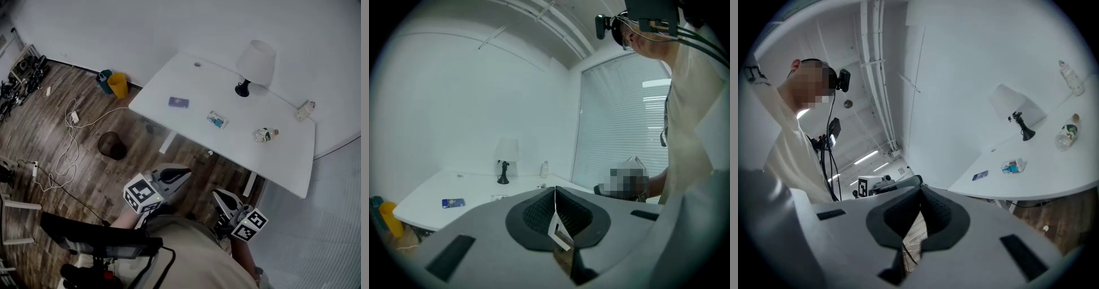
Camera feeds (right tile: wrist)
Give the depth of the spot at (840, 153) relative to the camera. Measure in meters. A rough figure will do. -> 3.28 m.
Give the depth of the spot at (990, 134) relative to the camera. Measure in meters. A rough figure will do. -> 0.70 m.
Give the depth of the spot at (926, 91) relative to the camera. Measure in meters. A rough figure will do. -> 1.18 m.
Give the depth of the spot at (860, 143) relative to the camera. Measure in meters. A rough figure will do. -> 3.79 m.
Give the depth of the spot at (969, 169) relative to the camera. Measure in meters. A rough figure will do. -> 0.76 m.
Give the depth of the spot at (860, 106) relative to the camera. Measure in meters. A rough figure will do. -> 2.51 m.
